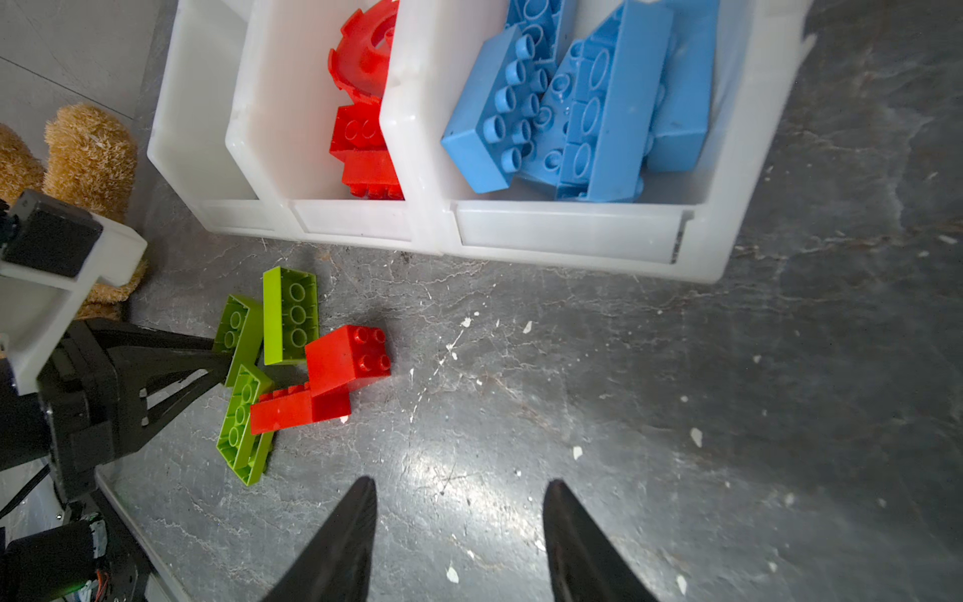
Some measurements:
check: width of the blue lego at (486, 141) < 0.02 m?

nope

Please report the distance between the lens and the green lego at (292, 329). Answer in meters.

about 0.240 m

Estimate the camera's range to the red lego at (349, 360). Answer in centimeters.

about 19.6 cm

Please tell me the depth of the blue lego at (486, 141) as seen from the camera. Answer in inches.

about 5.4 in

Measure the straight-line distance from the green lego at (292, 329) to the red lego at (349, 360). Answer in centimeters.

about 7.2 cm

